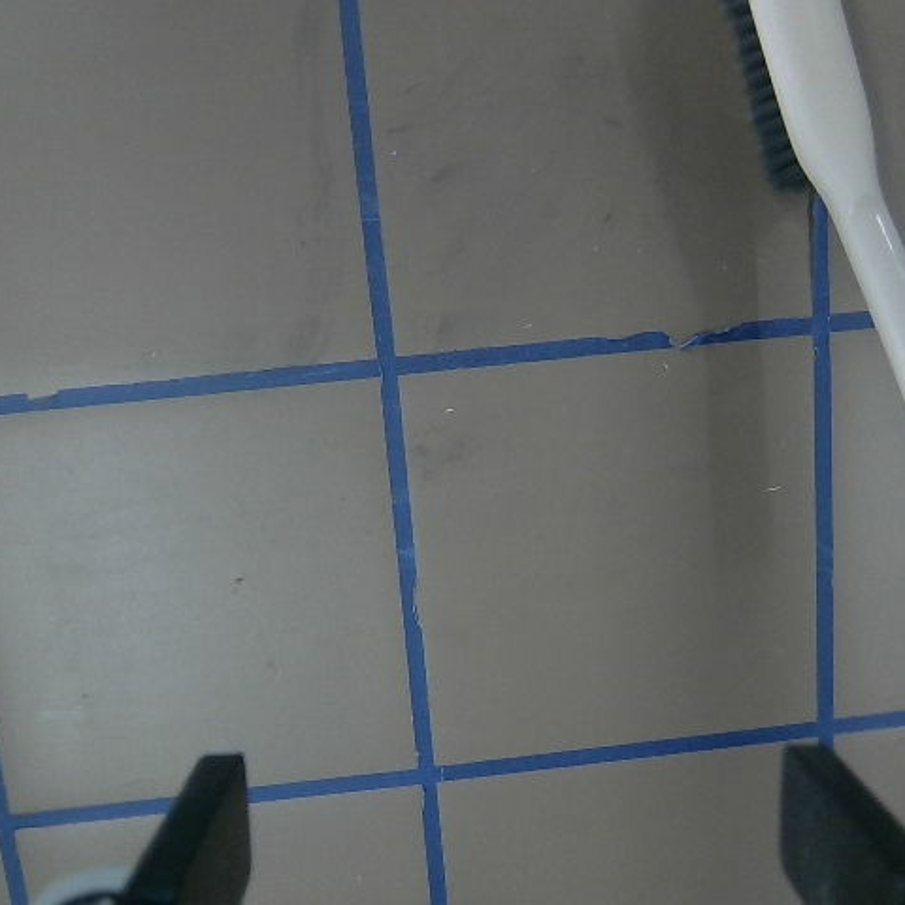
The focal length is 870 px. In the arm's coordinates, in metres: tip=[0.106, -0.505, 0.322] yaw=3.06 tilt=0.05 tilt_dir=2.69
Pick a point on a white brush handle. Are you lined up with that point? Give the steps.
White brush handle: at (804, 32)
Where the gripper would land: (441, 493)
Gap right in the picture ≈ 0.168 m
Gap up in the picture ≈ 0.221 m
Picture right, in the arm's axes = (cos(yaw), sin(yaw)) = (cos(3.06), sin(3.06)) = (-0.997, 0.082)
Picture up, in the arm's axes = (-sin(yaw), cos(yaw)) = (-0.082, -0.997)
Move = gap right * picture right + gap up * picture up = 0.168 * (-0.997, 0.082) + 0.221 * (-0.082, -0.997) = (-0.186, -0.207) m
New position = tip + move = (0.106, -0.505) + (-0.186, -0.207) = (-0.080, -0.712) m
Length of the move = sqrt((-0.186)^2 + (-0.207)^2) = 0.278 m
Lined up (within 0.02 m)? 0.278 >= 0.02, so no
